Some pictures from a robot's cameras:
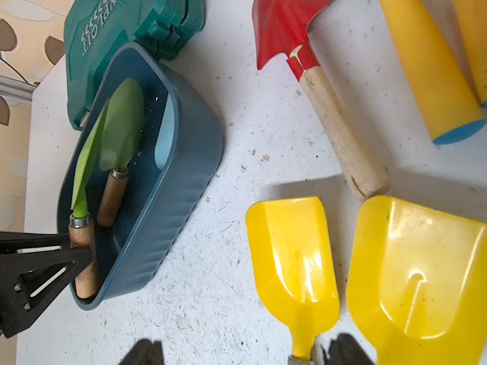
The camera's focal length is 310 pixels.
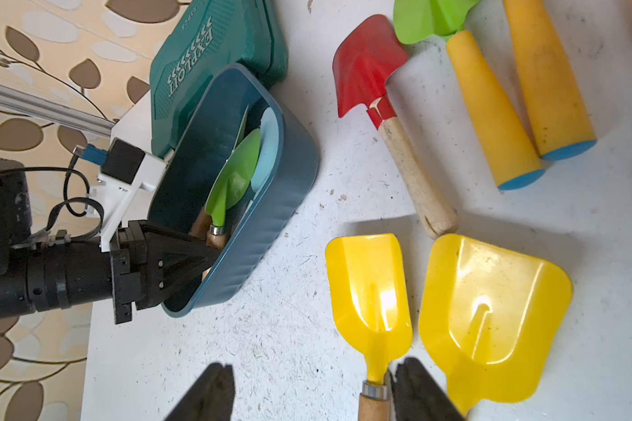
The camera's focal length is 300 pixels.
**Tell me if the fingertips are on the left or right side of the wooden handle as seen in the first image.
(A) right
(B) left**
A

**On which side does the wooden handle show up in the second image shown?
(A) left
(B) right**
B

